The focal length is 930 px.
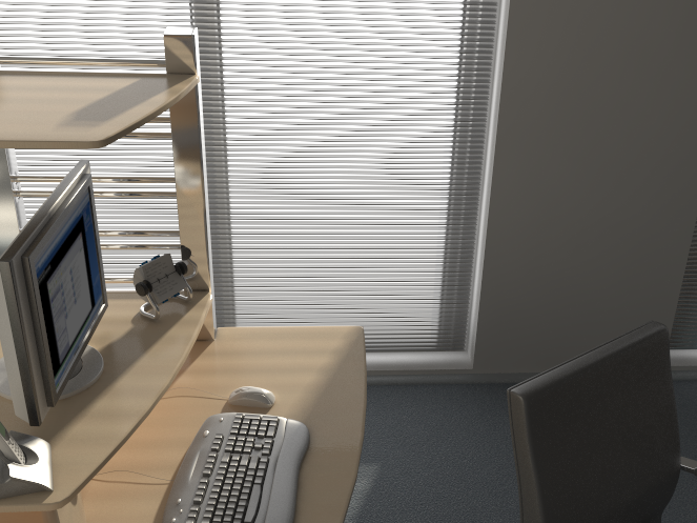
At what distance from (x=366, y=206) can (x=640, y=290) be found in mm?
1131

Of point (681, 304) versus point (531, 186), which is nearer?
point (531, 186)

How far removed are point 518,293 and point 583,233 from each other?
13.3 inches

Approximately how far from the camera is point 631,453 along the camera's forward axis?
6.70ft

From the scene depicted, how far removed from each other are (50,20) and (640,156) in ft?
6.85

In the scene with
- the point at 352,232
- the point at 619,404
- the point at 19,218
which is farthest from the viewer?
the point at 352,232

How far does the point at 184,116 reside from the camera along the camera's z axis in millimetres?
2318

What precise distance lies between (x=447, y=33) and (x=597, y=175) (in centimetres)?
75

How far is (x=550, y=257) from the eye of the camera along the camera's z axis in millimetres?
3509

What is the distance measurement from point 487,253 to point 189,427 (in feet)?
5.23

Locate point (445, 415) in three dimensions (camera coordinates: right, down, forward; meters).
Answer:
(0.37, 0.59, 3.53)

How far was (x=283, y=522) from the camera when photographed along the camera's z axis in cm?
194

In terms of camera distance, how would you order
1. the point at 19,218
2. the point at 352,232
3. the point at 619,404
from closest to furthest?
the point at 619,404
the point at 19,218
the point at 352,232

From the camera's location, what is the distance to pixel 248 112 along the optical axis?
3269 mm

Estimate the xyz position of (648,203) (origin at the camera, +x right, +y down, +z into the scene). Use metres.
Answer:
(1.11, -0.22, 3.42)

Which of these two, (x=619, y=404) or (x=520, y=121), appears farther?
(x=520, y=121)

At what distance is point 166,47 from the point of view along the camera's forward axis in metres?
2.24

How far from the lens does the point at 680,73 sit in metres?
3.21

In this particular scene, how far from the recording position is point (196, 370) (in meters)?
2.47

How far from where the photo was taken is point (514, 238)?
11.4 feet

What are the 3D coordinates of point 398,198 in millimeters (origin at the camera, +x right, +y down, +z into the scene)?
(187, -231, 3442)

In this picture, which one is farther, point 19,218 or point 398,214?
point 398,214

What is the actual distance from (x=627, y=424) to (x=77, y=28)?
7.11 feet
